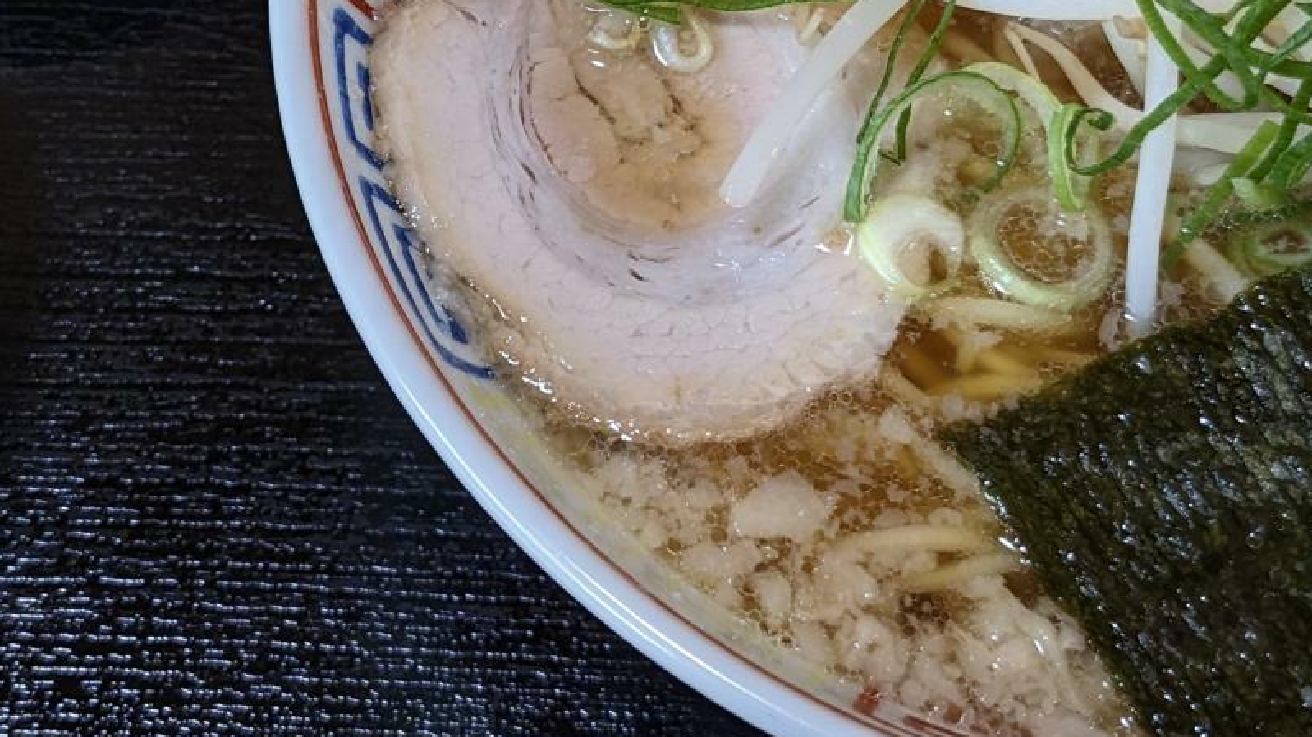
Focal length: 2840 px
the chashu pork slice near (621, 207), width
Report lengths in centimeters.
To grasp the chashu pork slice near (621, 207), the gripper must open about 6.5 cm.

